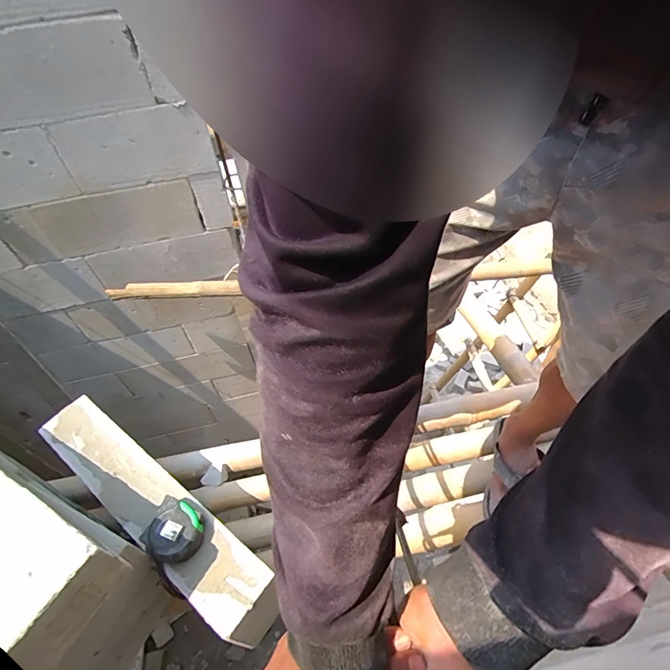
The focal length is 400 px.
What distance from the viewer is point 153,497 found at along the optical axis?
0.67 metres

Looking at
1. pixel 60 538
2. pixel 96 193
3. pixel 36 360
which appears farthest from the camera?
pixel 36 360

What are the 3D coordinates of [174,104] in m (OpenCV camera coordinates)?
(-0.450, -0.647, 1.114)

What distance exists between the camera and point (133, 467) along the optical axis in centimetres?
71.6

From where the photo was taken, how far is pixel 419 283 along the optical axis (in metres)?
0.19

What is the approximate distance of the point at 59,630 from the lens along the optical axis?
439 mm

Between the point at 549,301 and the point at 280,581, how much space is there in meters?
0.78

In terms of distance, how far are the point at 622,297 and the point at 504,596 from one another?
0.35 m

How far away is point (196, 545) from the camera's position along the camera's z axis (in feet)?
2.01

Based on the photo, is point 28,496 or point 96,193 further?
point 96,193

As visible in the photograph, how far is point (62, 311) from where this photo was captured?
1.57m

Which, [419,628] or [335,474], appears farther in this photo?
[419,628]

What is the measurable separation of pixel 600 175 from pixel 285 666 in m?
0.48

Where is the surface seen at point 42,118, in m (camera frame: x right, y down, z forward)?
(-0.802, -0.592, 1.088)

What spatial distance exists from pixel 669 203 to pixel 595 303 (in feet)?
0.42

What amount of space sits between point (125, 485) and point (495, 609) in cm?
67.2

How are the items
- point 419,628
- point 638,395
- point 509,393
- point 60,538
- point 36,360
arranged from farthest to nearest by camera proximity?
1. point 36,360
2. point 509,393
3. point 60,538
4. point 419,628
5. point 638,395

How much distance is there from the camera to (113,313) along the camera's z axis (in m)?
1.60

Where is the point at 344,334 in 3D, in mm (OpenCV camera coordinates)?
(4, 0, 181)

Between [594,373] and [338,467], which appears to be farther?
[594,373]

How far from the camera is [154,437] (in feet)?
7.28

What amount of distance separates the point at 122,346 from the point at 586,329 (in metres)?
1.80

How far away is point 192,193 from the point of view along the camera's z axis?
127.1 cm
